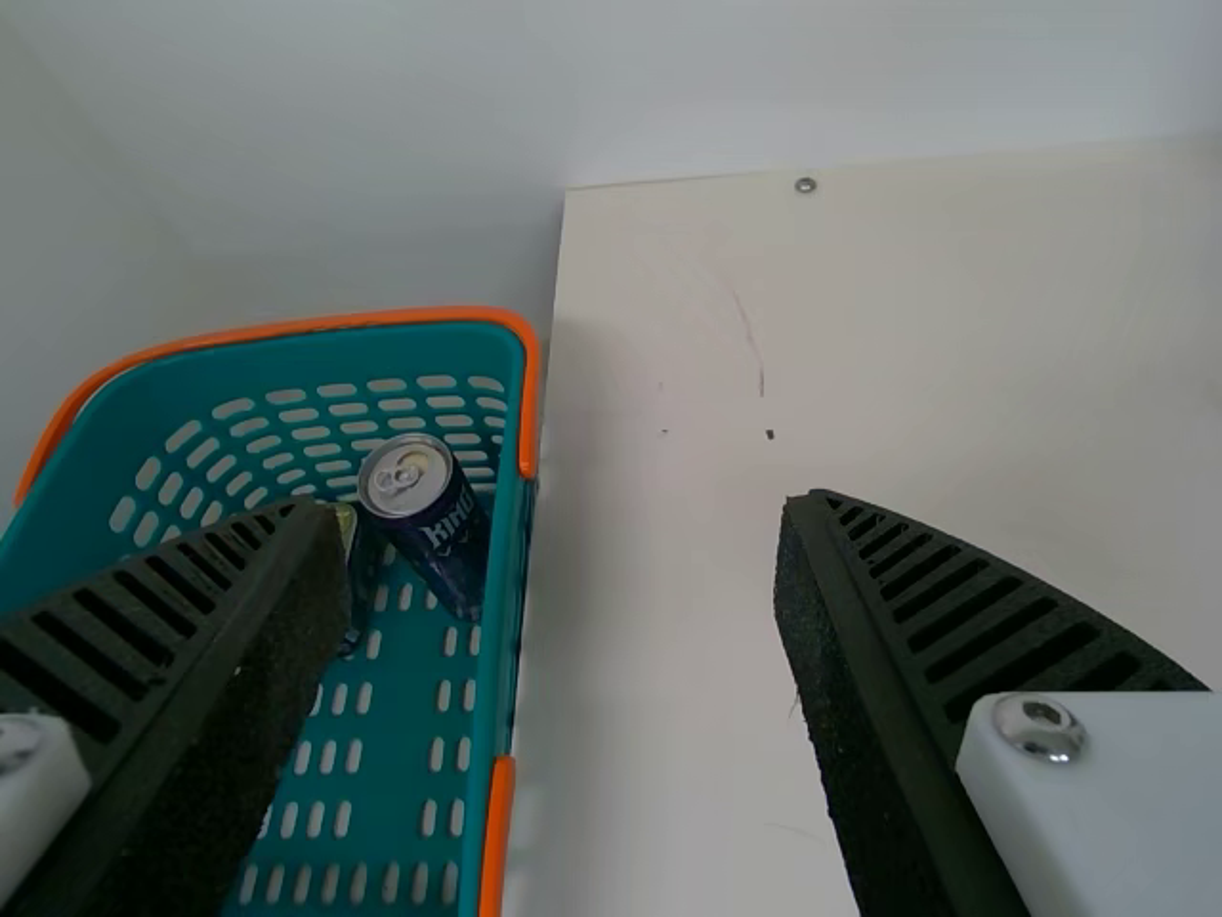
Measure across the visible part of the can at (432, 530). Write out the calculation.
Actual span ≈ 5.1 cm
Edges: (402, 553), (475, 498)
Span in pixels = sqrt((475 - 402)^2 + (553 - 498)^2) = 91 px
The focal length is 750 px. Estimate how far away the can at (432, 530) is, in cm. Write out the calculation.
Distance = focal length * actual span / span in pixels = 750 * 5.1 / 91 = 42.0 cm
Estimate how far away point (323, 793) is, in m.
0.47
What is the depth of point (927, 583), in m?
0.09
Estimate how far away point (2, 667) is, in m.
0.08
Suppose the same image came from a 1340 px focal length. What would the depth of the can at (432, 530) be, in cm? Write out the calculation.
Distance = focal length * actual span / span in pixels = 1340 * 5.1 / 91 = 75.1 cm
